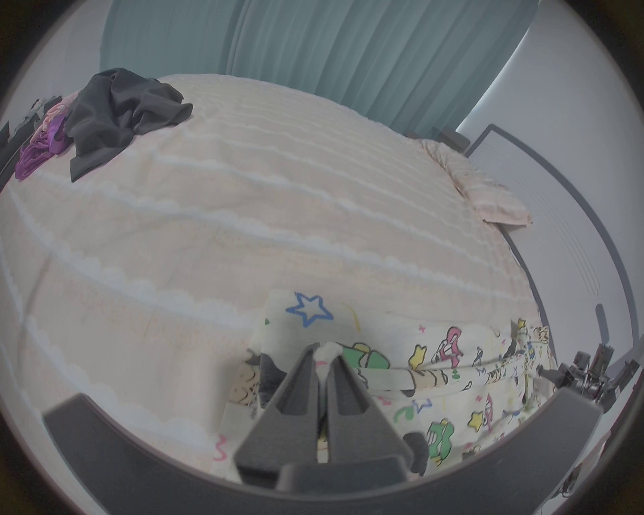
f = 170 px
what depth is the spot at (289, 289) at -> about 12.4 cm
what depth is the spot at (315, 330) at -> about 9.5 cm
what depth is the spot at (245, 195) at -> about 15.9 cm
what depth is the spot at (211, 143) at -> about 19.0 cm
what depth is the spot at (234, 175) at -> about 16.9 cm
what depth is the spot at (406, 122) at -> about 105.8 cm
